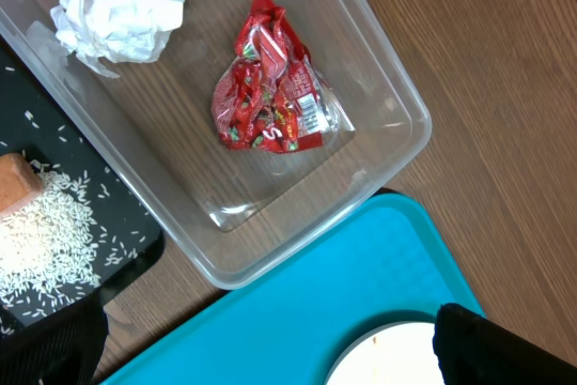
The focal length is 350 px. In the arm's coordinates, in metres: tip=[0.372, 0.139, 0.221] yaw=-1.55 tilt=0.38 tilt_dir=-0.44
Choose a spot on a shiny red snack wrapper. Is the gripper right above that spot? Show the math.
Shiny red snack wrapper: pixel (268, 110)
Spot straight below the gripper: (226, 202)
Error right in the image ≈ 0.034 m
Error up in the image ≈ 0.079 m
Image right, in the arm's axes = (cos(yaw), sin(yaw)) = (cos(-1.55), sin(-1.55)) = (0.021, -1.000)
Image up, in the arm's axes = (-sin(yaw), cos(yaw)) = (1.000, 0.021)
Move = error right × image right + error up × image up = 0.034 × (0.021, -1.000) + 0.079 × (1.000, 0.021) = (0.080, -0.032) m
Target = tip + move = (0.372, 0.139) + (0.080, -0.032) = (0.452, 0.107) m
Length of the move = √(0.080² + (-0.032)²) = 0.086 m
Lined up (within 0.02 m)? 0.086 ≥ 0.02, so no
